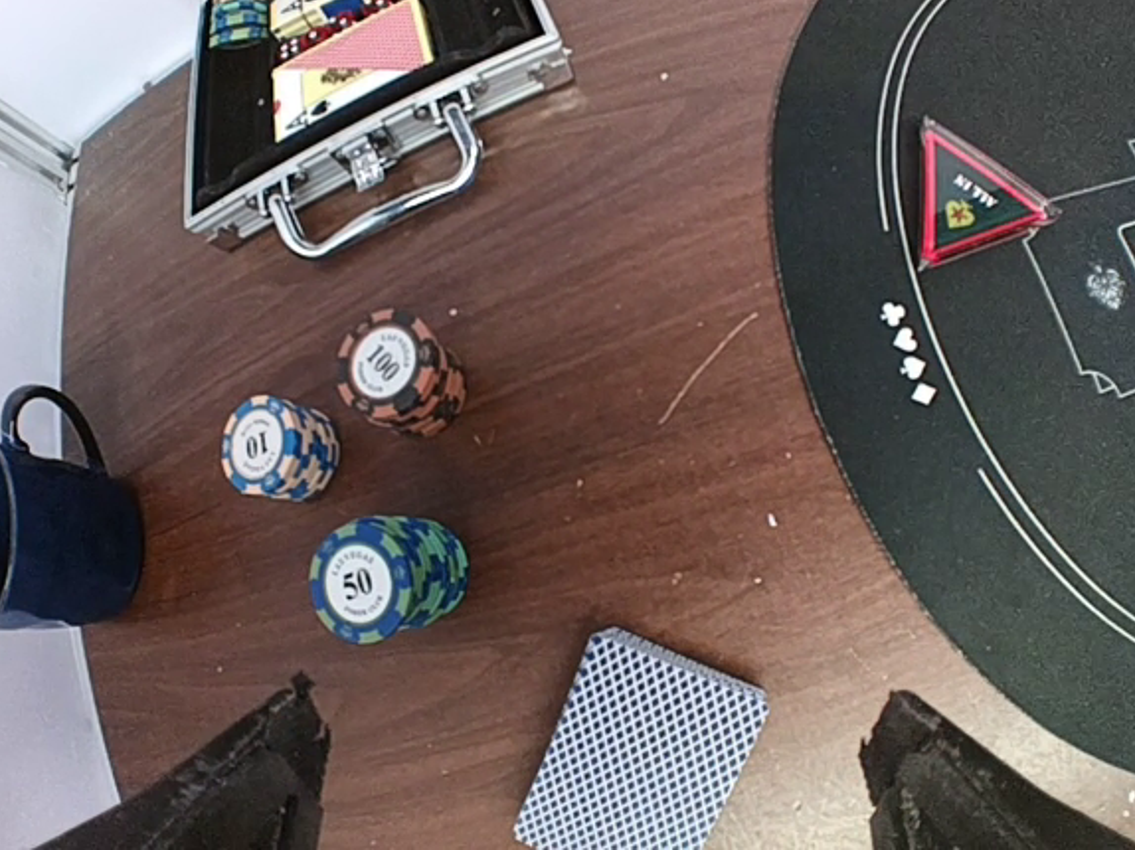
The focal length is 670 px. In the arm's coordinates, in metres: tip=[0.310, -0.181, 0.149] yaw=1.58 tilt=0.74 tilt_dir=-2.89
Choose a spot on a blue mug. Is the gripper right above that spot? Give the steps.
Blue mug: at (40, 532)
Where the gripper would land: (672, 659)
Gap right in the image ≈ -0.262 m
Gap up in the image ≈ 0.028 m
Image right, in the arm's axes = (cos(yaw), sin(yaw)) = (cos(1.58), sin(1.58)) = (-0.009, 1.000)
Image up, in the arm's axes = (-sin(yaw), cos(yaw)) = (-1.000, -0.009)
Move = gap right × image right + gap up × image up = -0.262 × (-0.009, 1.000) + 0.028 × (-1.000, -0.009) = (-0.026, -0.262) m
Target = tip + move = (0.310, -0.181) + (-0.026, -0.262) = (0.284, -0.443) m
Length of the move = √((-0.026)² + (-0.262)²) = 0.263 m
Lined up (within 0.02 m)? 0.263 ≥ 0.02, so no
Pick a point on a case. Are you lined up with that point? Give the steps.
Case: at (501, 54)
Where the gripper would land: (672, 659)
Gap right in the image ≈ -0.063 m
Gap up in the image ≈ 0.244 m
Image right, in the arm's axes = (cos(yaw), sin(yaw)) = (cos(1.58), sin(1.58)) = (-0.009, 1.000)
Image up, in the arm's axes = (-sin(yaw), cos(yaw)) = (-1.000, -0.009)
Move = gap right × image right + gap up × image up = -0.063 × (-0.009, 1.000) + 0.244 × (-1.000, -0.009) = (-0.243, -0.065) m
Target = tip + move = (0.310, -0.181) + (-0.243, -0.065) = (0.067, -0.246) m
Length of the move = √((-0.243)² + (-0.065)²) = 0.252 m
Lined up (within 0.02 m)? 0.252 ≥ 0.02, so no
